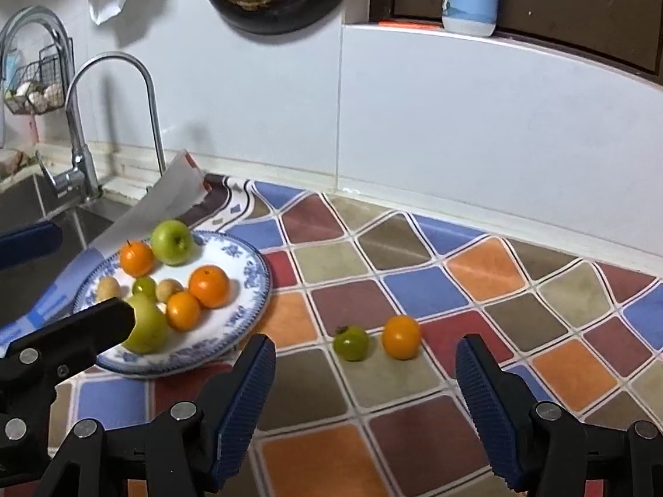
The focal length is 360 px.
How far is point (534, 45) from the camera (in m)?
0.322
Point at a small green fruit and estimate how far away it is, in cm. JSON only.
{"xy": [350, 342], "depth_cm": 27.2}
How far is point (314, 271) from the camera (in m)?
0.377
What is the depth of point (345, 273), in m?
0.378
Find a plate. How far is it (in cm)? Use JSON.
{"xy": [259, 284], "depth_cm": 33.6}
